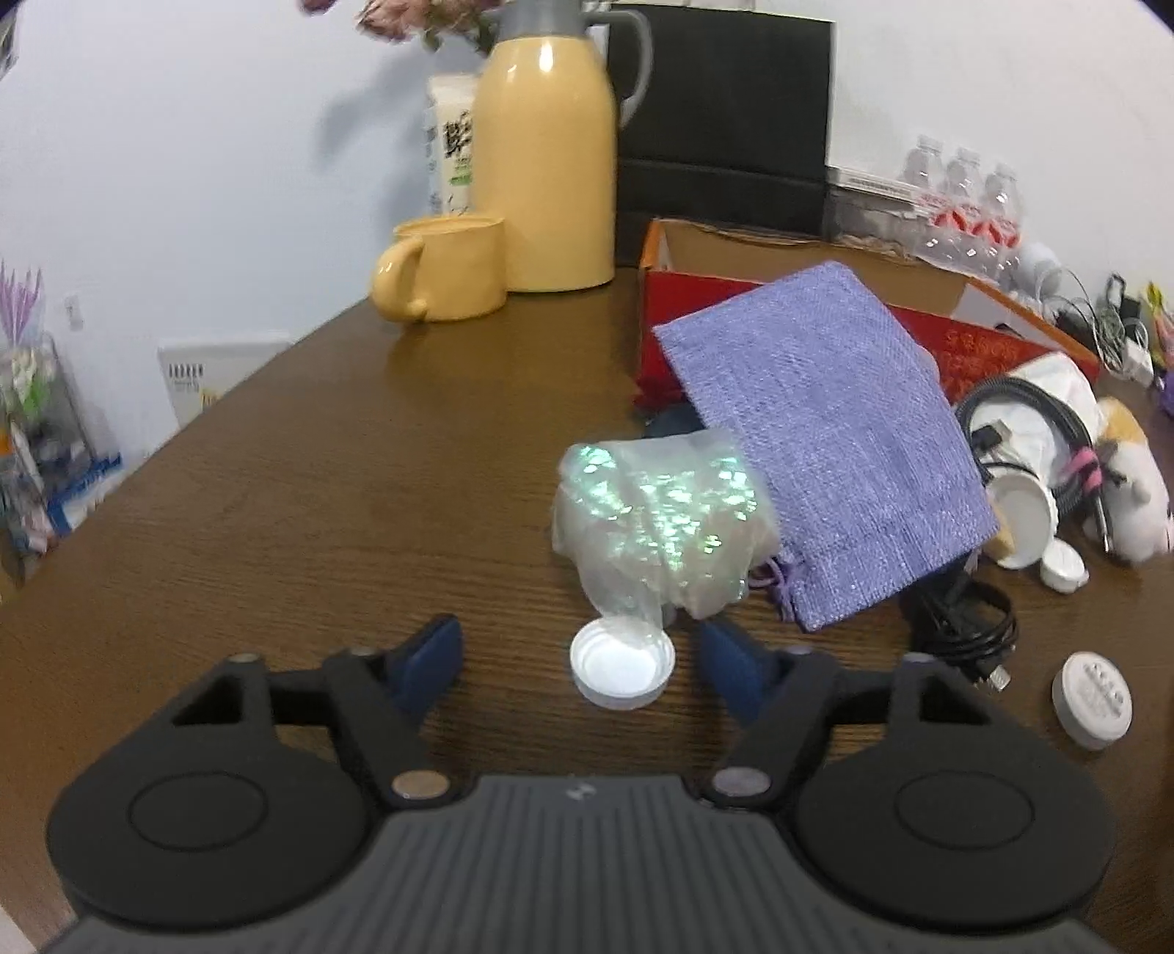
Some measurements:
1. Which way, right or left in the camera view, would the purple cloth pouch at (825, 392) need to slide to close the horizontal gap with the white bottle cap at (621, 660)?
left
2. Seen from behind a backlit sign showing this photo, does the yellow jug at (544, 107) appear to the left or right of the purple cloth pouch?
right
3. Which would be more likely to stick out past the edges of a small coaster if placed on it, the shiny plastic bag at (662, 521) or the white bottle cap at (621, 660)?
the shiny plastic bag
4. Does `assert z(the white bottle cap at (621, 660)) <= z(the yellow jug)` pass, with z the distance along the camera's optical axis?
yes
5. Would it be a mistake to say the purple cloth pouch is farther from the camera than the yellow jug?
yes
